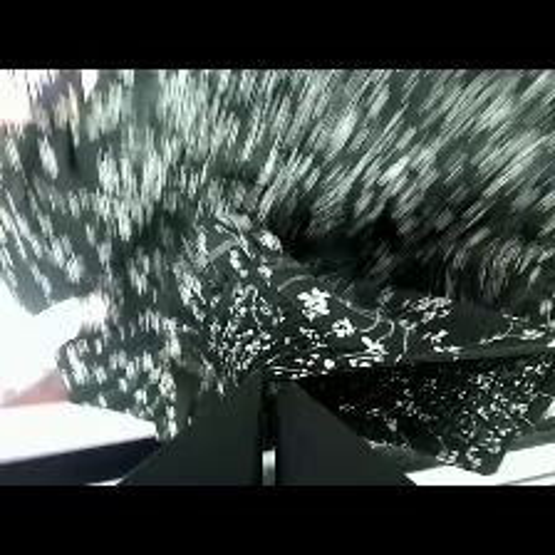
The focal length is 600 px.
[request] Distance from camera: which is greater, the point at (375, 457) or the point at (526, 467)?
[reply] the point at (526, 467)
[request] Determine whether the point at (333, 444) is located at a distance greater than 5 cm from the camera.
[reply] yes
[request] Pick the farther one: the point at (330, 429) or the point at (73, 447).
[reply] the point at (73, 447)
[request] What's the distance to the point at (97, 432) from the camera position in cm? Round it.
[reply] 44 cm
